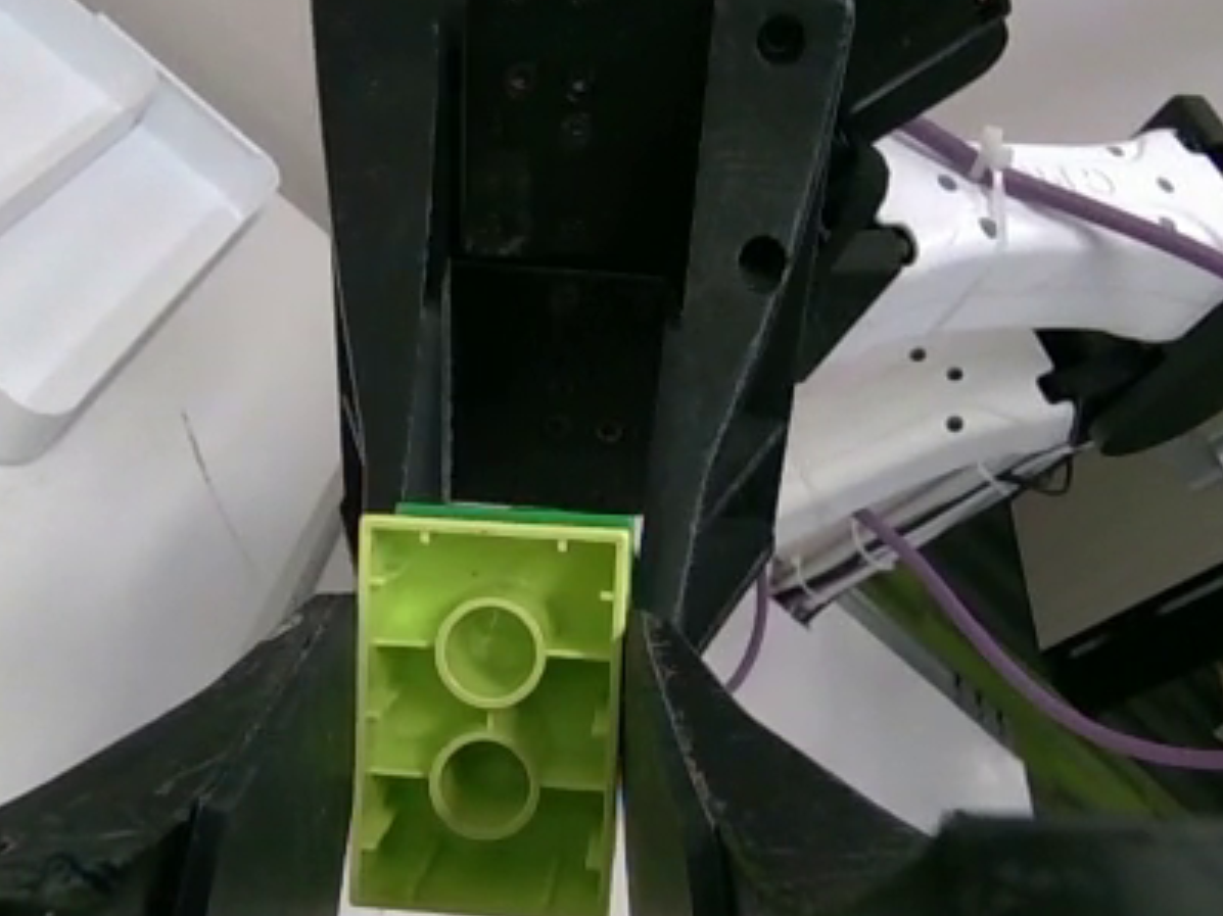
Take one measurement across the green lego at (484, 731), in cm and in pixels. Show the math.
Actual span: about 4.7 cm
Endpoints: (474, 915), (497, 520)
Span in pixels = sqrt((497 - 474)^2 + (915 - 520)^2) = 396 px
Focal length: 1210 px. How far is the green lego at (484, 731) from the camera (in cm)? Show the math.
Distance from the camera = focal length * actual span / span in pixels = 1210 * 4.7 / 396 = 14.4 cm
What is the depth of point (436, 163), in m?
0.19
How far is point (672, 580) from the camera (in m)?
0.17
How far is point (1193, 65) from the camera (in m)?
0.66
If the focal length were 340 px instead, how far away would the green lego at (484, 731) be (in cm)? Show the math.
Distance from the camera = focal length * actual span / span in pixels = 340 * 4.7 / 396 = 4.0 cm
